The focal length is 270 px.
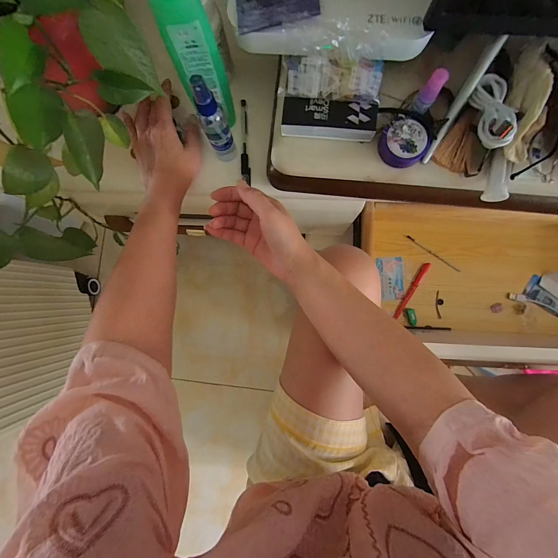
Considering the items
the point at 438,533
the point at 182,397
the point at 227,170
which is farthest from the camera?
the point at 182,397

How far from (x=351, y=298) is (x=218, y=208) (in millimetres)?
189

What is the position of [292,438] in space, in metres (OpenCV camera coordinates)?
(0.017, 0.211, 0.357)

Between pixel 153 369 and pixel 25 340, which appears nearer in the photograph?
pixel 153 369

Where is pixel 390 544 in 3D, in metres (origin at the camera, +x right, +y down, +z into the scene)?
(0.088, 0.210, 0.212)

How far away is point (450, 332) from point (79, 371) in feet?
2.075

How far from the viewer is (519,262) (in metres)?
0.543

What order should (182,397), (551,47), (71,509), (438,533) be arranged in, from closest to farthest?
(71,509) → (438,533) → (551,47) → (182,397)

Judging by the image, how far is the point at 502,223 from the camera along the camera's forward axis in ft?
1.674

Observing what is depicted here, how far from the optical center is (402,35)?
10.67 inches

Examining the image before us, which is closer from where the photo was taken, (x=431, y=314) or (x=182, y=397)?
(x=431, y=314)

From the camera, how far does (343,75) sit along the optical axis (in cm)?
28.6

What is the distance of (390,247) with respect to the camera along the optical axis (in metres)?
0.566

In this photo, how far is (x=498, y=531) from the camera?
18.0 cm

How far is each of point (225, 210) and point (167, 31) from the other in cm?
17.4

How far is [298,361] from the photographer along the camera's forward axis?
0.363 m

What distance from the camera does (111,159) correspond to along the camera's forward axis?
53.7 centimetres

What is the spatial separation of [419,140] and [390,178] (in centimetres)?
4.7

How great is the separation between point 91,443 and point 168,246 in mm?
212

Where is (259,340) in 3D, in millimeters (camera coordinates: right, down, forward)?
(-57, 182, 795)

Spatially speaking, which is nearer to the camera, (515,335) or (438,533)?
(438,533)

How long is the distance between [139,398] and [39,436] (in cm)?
7.7

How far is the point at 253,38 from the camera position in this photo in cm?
28.0
